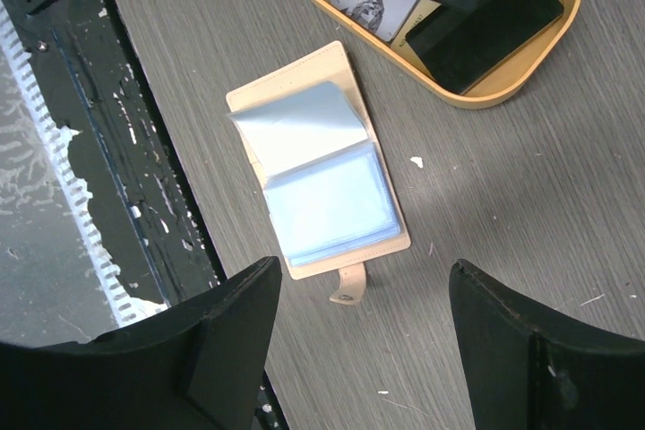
To be in line with the oval tan tray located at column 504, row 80, the fingertips should slide 9.2 cm to the right.
The oval tan tray is at a depth of 25.3 cm.
